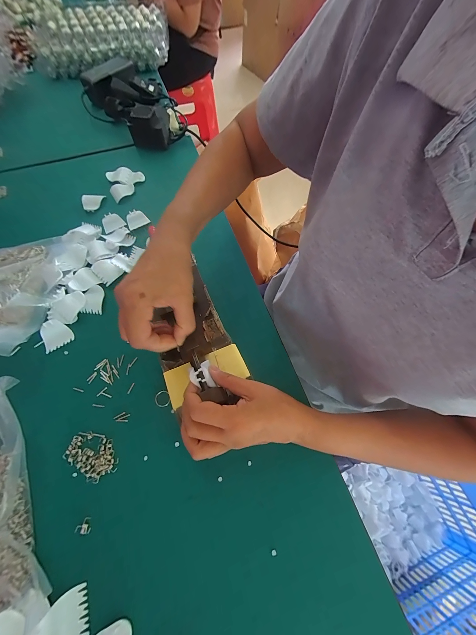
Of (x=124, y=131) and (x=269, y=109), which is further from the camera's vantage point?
(x=124, y=131)

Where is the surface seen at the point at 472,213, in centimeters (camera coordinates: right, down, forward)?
(13.5, -5.9, 13.3)

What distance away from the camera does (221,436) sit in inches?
9.62

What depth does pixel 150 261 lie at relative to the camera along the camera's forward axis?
0.767ft

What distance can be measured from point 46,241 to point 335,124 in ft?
1.522

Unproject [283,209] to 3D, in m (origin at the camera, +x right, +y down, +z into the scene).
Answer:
(0.139, -0.329, 0.703)

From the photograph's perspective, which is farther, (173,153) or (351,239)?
(173,153)

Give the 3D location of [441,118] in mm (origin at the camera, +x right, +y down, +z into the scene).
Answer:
(126, -123, 144)

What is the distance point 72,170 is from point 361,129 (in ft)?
1.960

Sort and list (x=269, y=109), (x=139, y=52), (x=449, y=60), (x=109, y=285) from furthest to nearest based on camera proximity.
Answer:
(x=139, y=52)
(x=109, y=285)
(x=269, y=109)
(x=449, y=60)

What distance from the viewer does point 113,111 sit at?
538 mm

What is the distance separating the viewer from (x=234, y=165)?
310mm

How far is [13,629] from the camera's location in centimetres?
21.5

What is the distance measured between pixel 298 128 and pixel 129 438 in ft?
1.353

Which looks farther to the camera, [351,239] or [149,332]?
[149,332]

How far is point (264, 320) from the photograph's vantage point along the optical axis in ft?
1.474

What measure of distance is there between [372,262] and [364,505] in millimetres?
849

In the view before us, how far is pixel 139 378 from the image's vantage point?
1.060 ft

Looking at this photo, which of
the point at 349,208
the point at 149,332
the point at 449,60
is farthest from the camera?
the point at 149,332

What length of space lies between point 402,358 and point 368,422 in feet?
0.342

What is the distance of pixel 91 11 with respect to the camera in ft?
2.163

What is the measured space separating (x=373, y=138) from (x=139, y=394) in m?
0.365

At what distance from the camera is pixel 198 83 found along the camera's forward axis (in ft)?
4.045
